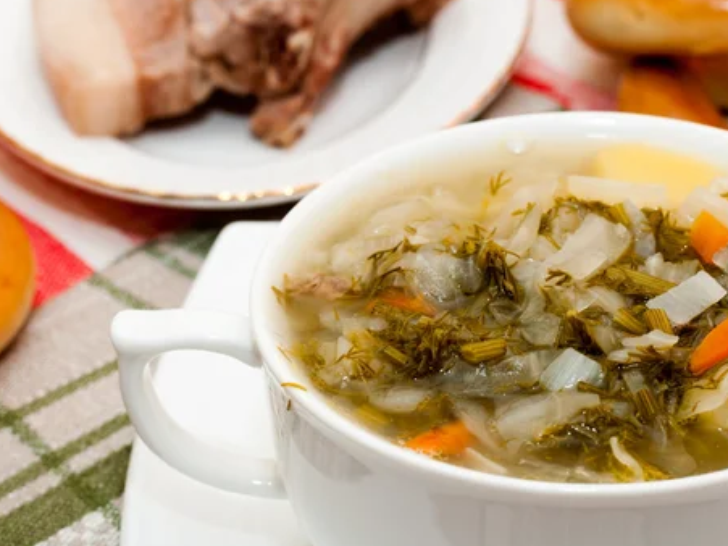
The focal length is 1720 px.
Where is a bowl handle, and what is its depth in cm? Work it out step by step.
Pixel: (155, 417)
Edge pixels: (147, 310), (234, 491)
Apparent size = sqrt((234 - 147)**2 + (491 - 310)**2) = 201 px
Real size ~ 3.8 cm
Distance from the camera = focal length * real size / apparent size = 1720 * 3.8 / 201 = 32.5 cm
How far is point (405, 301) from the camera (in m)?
0.326
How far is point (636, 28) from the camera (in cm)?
48.4
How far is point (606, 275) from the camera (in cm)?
32.1
